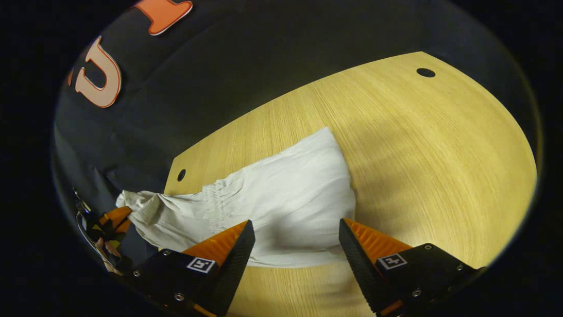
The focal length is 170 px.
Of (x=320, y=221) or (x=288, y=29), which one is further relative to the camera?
(x=288, y=29)

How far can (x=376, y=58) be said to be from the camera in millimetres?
360

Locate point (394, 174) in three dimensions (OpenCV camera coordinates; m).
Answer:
(0.173, 0.031, 0.210)

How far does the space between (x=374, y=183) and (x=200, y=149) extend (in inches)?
23.02

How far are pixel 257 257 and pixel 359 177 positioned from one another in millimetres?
217

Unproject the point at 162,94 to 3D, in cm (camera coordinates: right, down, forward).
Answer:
(-37.5, -21.9, 37.7)

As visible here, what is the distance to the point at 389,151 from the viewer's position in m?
0.234

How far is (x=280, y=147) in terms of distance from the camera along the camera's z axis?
0.375 meters

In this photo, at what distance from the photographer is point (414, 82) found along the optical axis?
0.263 m

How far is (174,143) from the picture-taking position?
1.948ft

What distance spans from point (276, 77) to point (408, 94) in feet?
1.149

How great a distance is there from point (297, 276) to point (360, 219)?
14.6 cm

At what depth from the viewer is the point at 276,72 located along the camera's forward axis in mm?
402

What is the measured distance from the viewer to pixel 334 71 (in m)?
0.419

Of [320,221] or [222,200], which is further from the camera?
[222,200]

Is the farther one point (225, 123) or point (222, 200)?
point (225, 123)

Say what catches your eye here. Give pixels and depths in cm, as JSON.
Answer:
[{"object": "wooden table", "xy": [425, 159], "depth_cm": 18.9}]

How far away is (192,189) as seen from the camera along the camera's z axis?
0.472 m
